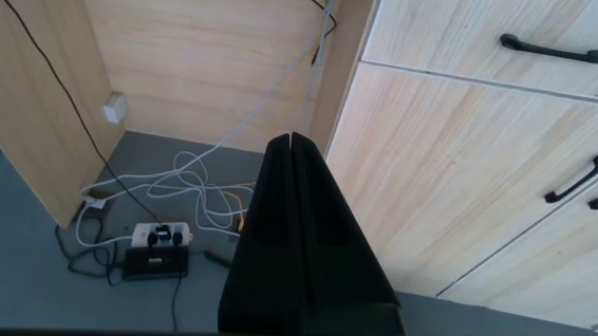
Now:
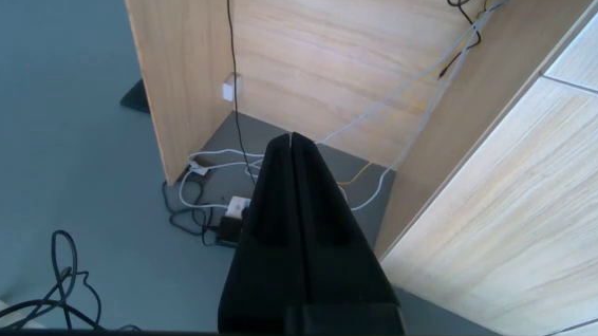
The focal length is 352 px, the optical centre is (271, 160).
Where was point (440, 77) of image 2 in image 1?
[312, 64]
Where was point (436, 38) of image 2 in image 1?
[300, 27]
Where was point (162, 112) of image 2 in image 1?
[22, 155]
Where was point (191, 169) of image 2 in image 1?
[87, 204]
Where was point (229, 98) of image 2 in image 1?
[115, 120]
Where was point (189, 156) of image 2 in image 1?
[81, 192]
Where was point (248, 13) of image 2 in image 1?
[108, 28]
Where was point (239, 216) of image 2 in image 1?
[145, 243]
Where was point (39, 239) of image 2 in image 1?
out of view
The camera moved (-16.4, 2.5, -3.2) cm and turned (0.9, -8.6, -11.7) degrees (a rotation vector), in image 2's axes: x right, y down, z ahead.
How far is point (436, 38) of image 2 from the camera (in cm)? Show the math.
Same point in image 1: (300, 27)
Lens distortion: small
Without the rotation = (300, 27) rotated by (-0.9, 8.6, 11.7) degrees = (380, 44)
Shift in x = 380 − 436 = -56 px
Pixels from centre = 380 − 271 = 109 px
Depth = (focal length × move right − pixels from centre × move ahead) / shift = (352 × (-16.4) − 109 × (-3.2)) / (-56) = (-5772.8 − (-348.8)) / (-56) = -5424 / (-56) = 96.9 cm
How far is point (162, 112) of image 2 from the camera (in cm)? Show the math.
Same point in image 1: (22, 155)
Lens distortion: small
Without the rotation = (22, 155) rotated by (-0.9, 8.6, 11.7) degrees = (99, 120)
Shift in x = 99 − 162 = -63 px
Pixels from centre = 99 − 271 = -172 px
Depth = (focal length × move right − pixels from centre × move ahead) / shift = (352 × (-16.4) − (-172) × (-3.2)) / (-63) = (-5772.8 − 550.4) / (-63) = -6323.2 / (-63) = 100.4 cm
